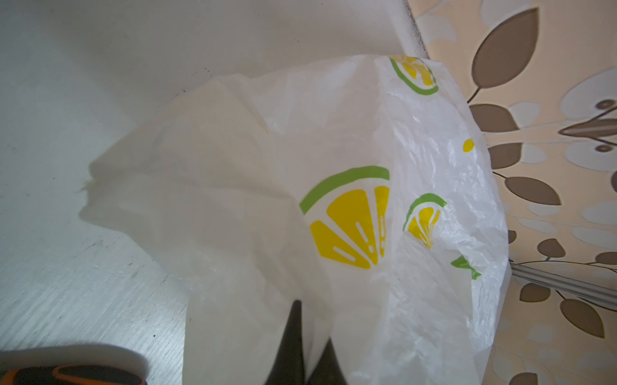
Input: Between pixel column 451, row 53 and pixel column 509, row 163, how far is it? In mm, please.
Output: The actual distance between pixel column 509, row 163 and pixel column 451, row 53 is close to 276 mm.
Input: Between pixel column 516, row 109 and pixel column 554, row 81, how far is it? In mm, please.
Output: The actual distance between pixel column 554, row 81 and pixel column 516, row 109 is close to 61 mm.
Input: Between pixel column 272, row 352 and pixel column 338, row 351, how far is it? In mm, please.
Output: The actual distance between pixel column 338, row 351 and pixel column 272, row 352 is close to 36 mm.
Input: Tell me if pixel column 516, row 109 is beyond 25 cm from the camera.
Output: yes
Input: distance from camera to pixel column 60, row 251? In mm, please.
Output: From where the picture was taken, pixel column 60, row 251 is about 138 mm away.
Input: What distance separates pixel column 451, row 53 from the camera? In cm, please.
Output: The range from the camera to pixel column 451, row 53 is 36.7 cm.
